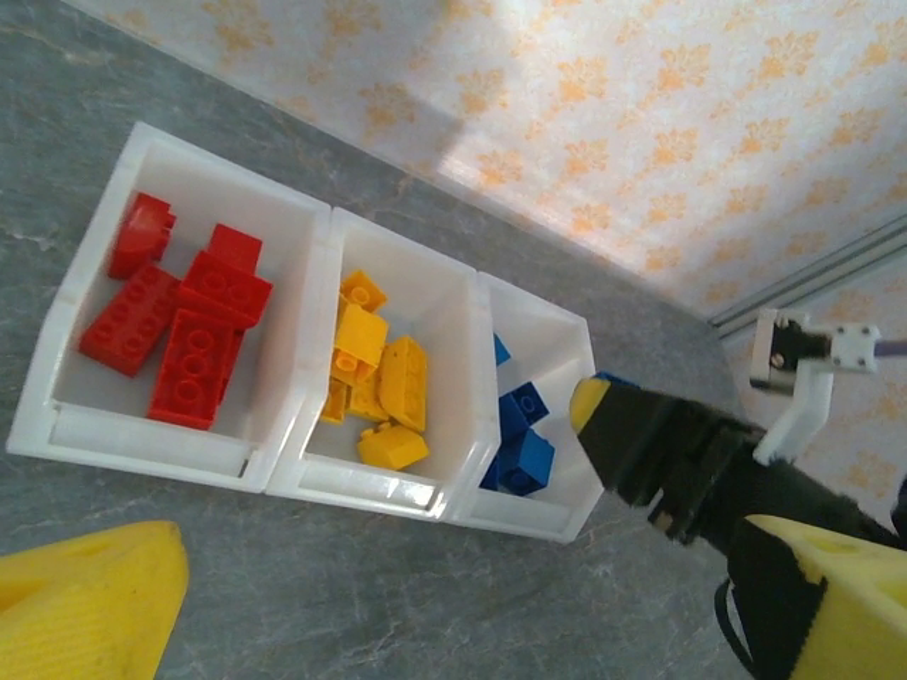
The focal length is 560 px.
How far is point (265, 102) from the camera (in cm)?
49.4
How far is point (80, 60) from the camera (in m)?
0.40
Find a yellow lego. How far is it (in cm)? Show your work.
Position in the image: (394, 446)
Endpoints: (360, 439), (428, 454)
Span in the image = √((428 − 360)² + (454 − 439)²) = 70 px
Physical span ≈ 4.7 cm
Depth = focal length × physical span ÷ span in the image = 560 × 4.7 ÷ 70 = 37.6 cm
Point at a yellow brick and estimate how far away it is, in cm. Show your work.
Position in the image: (357, 289)
Endpoints: (347, 277), (378, 308)
Span in the image = √((378 − 347)² + (308 − 277)²) = 44 px
Physical span ≈ 3.1 cm
Depth = focal length × physical span ÷ span in the image = 560 × 3.1 ÷ 44 = 39.5 cm
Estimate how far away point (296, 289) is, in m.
0.34
